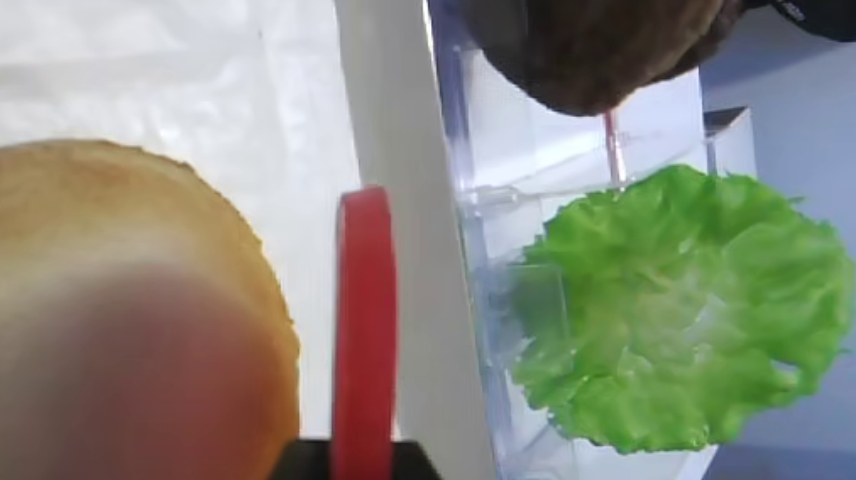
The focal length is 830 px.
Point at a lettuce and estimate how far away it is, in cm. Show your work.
Pixel: (709, 298)
Opposite edges: (676, 167), (690, 448)
Apparent size = √((690 − 676)² + (448 − 167)²) = 281 px
Actual size ≈ 11.2 cm
Distance from the camera = focal length × actual size ÷ apparent size = 830 × 11.2 ÷ 281 = 33.1 cm
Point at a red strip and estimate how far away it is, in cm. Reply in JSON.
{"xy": [367, 340], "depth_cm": 9.9}
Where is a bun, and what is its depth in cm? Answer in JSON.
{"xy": [54, 343], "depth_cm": 13.3}
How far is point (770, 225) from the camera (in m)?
0.294
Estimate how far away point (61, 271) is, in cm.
13.5
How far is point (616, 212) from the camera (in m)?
0.310
